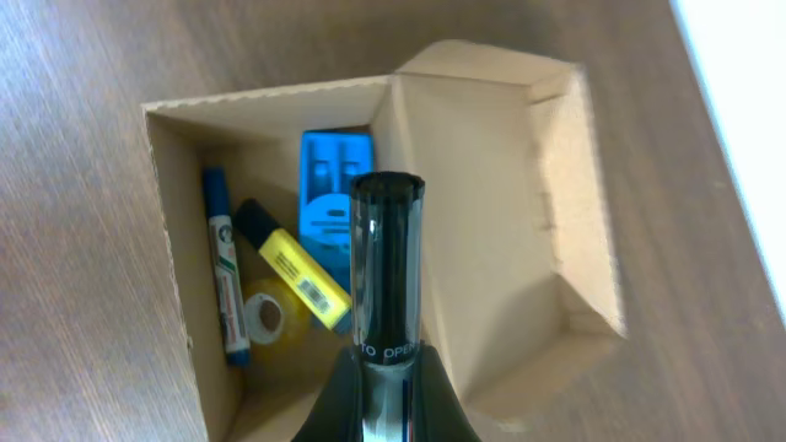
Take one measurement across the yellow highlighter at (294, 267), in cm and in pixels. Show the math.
True size ≈ 2.4 cm
Endpoints: (283, 279), (308, 254)
Size in pixels = √((308 − 283)² + (279 − 254)²) = 35 px
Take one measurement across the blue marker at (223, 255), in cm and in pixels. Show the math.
True size ≈ 13.9 cm
Endpoints: (211, 169), (239, 365)
Size in pixels = √((239 − 211)² + (365 − 169)²) = 198 px
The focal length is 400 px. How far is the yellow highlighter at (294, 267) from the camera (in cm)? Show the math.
Distance = focal length × true size / size in pixels = 400 × 2.4 / 35 = 27.4 cm
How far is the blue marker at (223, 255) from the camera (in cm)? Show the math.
Distance = focal length × true size / size in pixels = 400 × 13.9 / 198 = 28.1 cm
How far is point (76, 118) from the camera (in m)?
0.286
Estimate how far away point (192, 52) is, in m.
0.302
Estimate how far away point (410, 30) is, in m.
0.334
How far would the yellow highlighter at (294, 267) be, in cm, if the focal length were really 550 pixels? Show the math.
Distance = focal length × true size / size in pixels = 550 × 2.4 / 35 = 37.7 cm
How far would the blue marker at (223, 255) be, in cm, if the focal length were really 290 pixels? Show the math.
Distance = focal length × true size / size in pixels = 290 × 13.9 / 198 = 20.4 cm
